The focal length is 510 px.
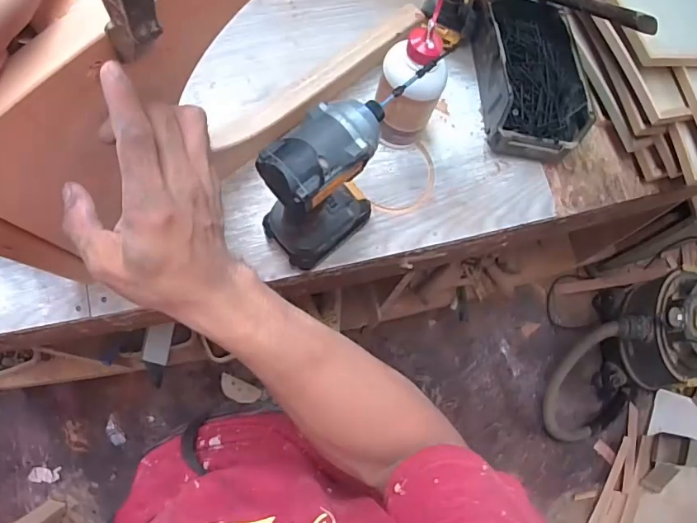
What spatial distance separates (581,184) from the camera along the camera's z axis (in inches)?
26.31

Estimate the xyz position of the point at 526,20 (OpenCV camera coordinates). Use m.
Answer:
(0.265, -0.312, 0.608)

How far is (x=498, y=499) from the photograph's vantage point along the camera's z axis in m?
0.309

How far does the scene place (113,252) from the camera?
0.277 meters

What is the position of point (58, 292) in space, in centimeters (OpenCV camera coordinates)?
(-35.0, 3.9, 54.5)

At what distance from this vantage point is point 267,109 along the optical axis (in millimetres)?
572

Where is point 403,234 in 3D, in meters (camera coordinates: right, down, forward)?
(0.067, -0.032, 0.609)

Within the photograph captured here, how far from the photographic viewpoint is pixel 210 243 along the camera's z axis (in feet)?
1.001

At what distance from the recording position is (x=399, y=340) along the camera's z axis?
1.410 metres

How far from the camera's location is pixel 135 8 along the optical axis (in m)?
0.194

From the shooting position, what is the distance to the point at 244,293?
0.328 m

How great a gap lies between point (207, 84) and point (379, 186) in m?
0.263

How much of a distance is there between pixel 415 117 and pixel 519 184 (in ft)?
0.586

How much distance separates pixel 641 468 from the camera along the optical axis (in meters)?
1.382

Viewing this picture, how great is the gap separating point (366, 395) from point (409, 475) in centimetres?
6.8
